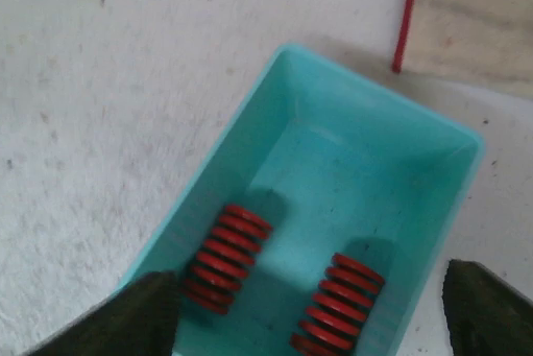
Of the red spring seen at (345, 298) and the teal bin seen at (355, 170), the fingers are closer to the red spring.
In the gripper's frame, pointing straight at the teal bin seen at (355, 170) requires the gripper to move down.
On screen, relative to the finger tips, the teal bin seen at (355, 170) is higher.
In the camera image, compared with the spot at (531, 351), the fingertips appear higher.
